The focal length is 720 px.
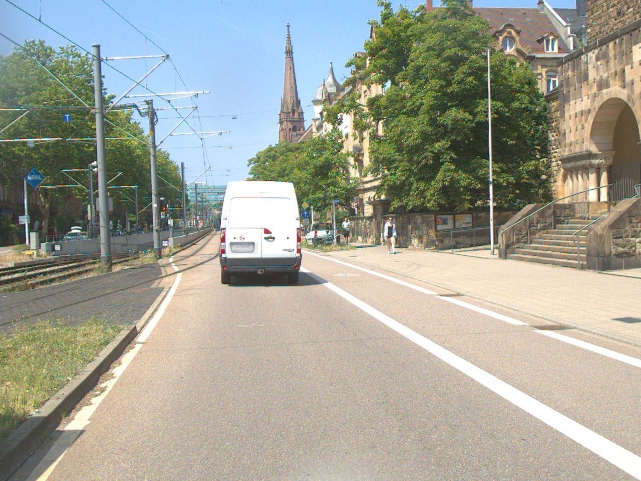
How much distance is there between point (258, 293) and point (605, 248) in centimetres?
958

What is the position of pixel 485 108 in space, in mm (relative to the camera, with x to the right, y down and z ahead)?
(7434, -5671, 32134)

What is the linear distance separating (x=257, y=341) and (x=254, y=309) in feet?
10.9

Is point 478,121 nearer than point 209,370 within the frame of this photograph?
No

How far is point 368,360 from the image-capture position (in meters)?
8.18

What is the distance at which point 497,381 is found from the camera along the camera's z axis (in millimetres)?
6947

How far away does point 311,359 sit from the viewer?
8.22 m

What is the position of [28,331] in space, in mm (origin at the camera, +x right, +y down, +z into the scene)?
(-3804, 1125, 9674)

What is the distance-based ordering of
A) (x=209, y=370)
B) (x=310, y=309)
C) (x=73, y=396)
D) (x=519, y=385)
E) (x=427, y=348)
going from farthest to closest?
1. (x=310, y=309)
2. (x=427, y=348)
3. (x=209, y=370)
4. (x=519, y=385)
5. (x=73, y=396)

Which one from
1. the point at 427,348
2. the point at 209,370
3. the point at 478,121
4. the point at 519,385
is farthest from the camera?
the point at 478,121

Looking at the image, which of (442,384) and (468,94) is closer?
(442,384)

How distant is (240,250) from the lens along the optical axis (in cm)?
1742

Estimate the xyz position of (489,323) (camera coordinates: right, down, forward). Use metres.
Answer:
(2.59, 1.20, 10.96)

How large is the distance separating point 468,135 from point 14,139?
56.8 m

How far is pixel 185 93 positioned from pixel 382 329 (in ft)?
55.6

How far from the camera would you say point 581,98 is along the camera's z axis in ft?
81.0

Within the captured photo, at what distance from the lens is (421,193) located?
33716mm

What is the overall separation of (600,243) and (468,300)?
22.6 ft

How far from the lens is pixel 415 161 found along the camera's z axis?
3370 centimetres

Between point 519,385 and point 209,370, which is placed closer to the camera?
point 519,385

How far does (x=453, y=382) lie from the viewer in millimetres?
6945

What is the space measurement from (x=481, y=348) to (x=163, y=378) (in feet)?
12.5

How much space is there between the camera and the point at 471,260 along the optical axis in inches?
933
